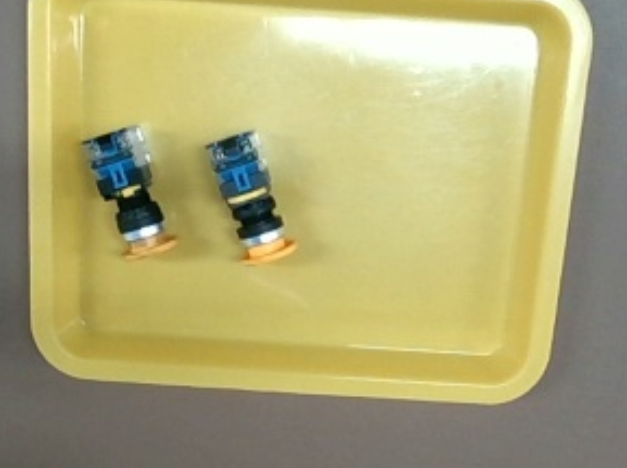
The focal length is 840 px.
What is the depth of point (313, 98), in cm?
52.6
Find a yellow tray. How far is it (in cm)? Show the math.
Location: (415, 98)
Edge pixels: (32, 159), (569, 194)
Size in pixels = sqrt((569 - 32)^2 + (194 - 159)^2) = 538 px
True size ≈ 32.8 cm
Depth = focal length * true size / size in pixels = 840 * 32.8 / 538 = 51.2 cm
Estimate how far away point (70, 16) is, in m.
0.506
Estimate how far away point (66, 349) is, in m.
0.535
